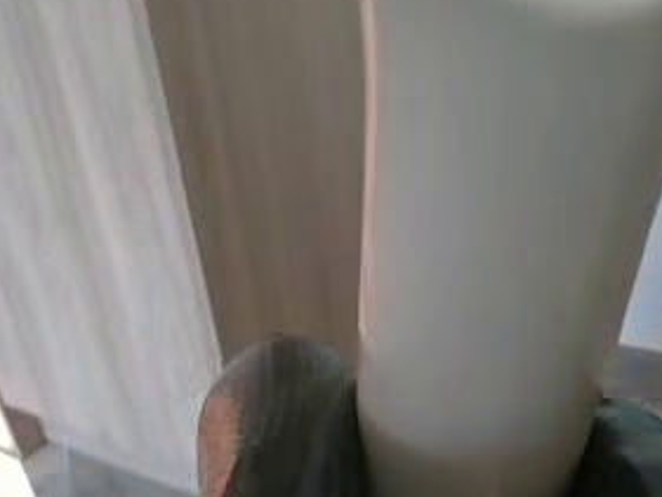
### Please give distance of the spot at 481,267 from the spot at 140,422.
The distance is about 107.9 centimetres.

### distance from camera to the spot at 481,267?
It's about 6.8 centimetres away.

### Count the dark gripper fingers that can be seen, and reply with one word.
Two

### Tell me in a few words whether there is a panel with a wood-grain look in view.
Yes, there is.

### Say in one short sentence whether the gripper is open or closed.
The gripper is open, with its fingers spread around a pale object.

